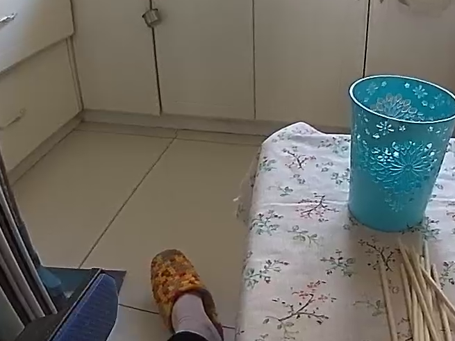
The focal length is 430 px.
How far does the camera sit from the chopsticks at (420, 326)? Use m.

Approximately 0.367 m.

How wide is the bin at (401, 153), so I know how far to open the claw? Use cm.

Approximately 10.8 cm.

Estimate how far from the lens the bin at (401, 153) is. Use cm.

Approximately 43.8 cm.

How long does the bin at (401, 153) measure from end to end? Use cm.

Approximately 19.3 cm.

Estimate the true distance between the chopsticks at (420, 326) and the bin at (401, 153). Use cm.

Approximately 17.8 cm.

